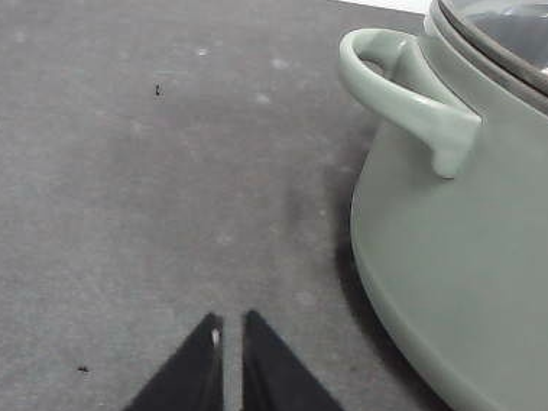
Which one is closer to the lens, point (388, 86) or point (35, 198), in this image?
Point (388, 86), it seems.
Which one is closer to the lens, point (146, 51) or point (41, 165), in this image?
Point (41, 165), it seems.
Which one is closer to the lens, point (269, 245) or point (399, 327), in this image?
Point (399, 327), it seems.
How far do you reckon point (399, 327) is from point (269, 245)?
About 93 millimeters apart.
Say the depth of point (23, 285).
The camera is 283 millimeters from point (23, 285).
